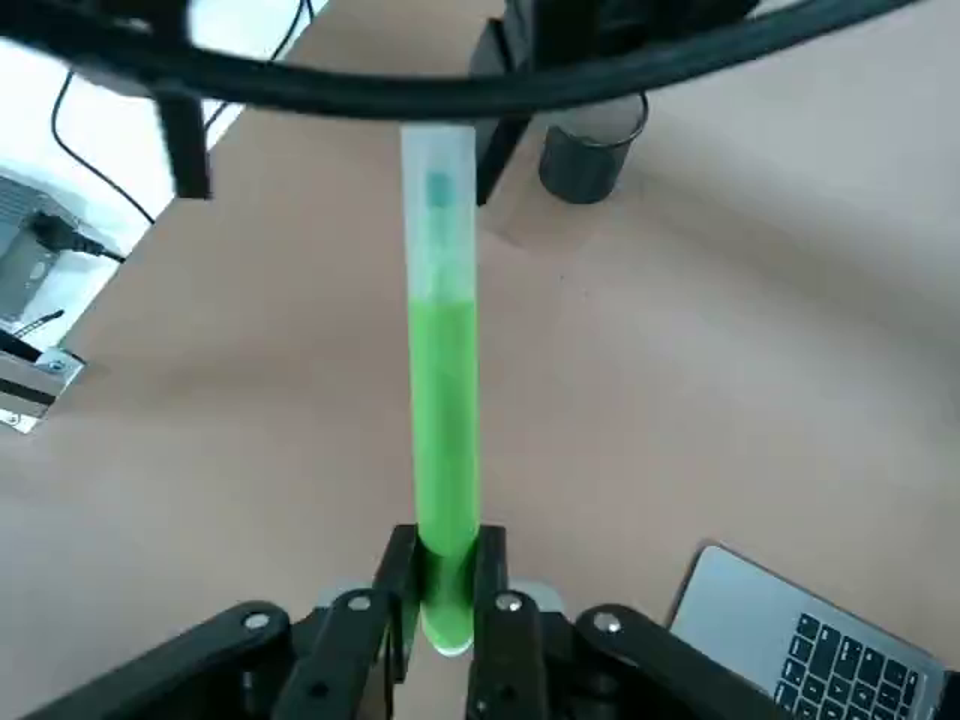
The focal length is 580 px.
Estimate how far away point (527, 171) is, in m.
0.601
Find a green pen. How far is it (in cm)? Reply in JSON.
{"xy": [443, 420], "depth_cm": 12.7}
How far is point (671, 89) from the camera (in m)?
0.633
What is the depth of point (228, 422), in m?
0.523
